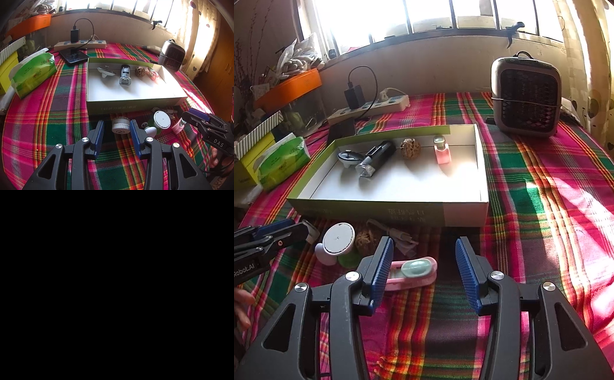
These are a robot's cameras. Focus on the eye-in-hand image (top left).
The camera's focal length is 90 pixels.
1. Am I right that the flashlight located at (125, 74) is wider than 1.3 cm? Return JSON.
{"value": true}
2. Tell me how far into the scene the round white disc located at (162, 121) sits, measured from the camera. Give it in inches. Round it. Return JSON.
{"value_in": 5}
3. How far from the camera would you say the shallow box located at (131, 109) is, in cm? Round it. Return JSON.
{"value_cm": 15}
